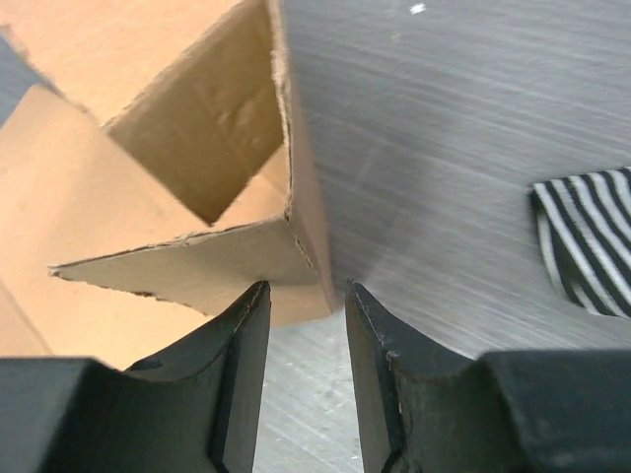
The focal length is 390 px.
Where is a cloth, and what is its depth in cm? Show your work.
Pixel: (592, 236)
Endpoints: (581, 174), (581, 305)
Size in the image = 305 - 174 = 131 px
Real size ≈ 7.5 cm
Depth = focal length × real size / size in the image = 390 × 7.5 / 131 = 22.3 cm
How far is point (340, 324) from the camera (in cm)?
26.4
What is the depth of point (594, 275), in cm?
20.3
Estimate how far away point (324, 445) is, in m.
0.258
